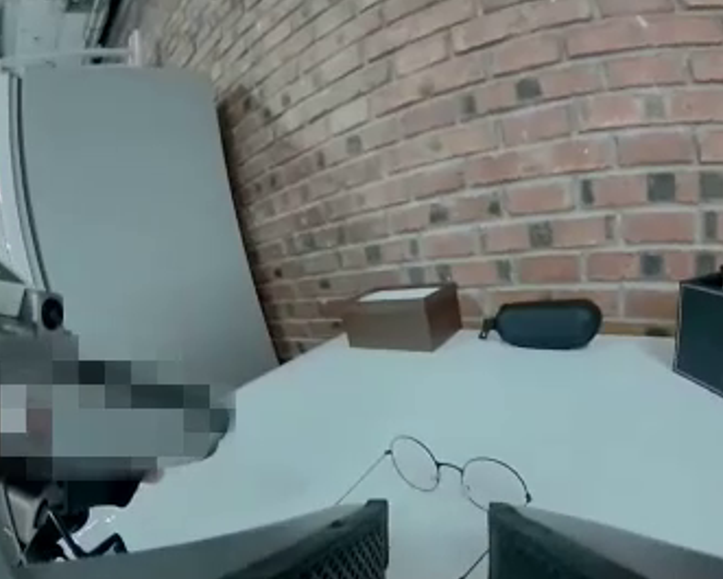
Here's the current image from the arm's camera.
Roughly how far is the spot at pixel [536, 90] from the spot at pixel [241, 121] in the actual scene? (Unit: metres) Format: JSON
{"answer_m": 0.794}
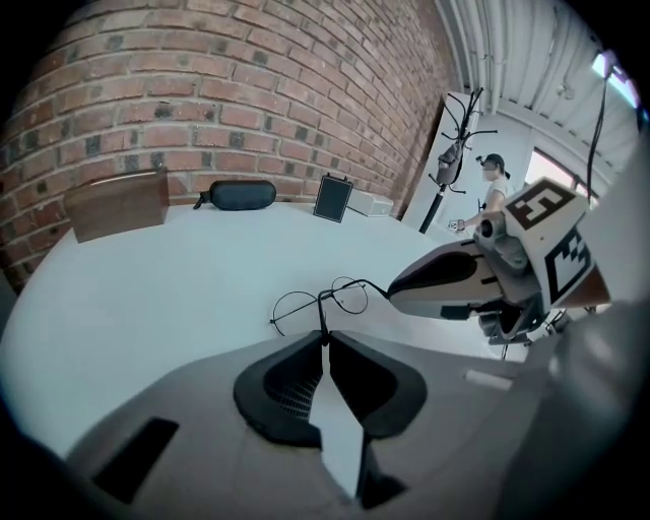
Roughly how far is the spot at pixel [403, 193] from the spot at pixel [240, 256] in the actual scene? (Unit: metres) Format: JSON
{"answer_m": 1.365}
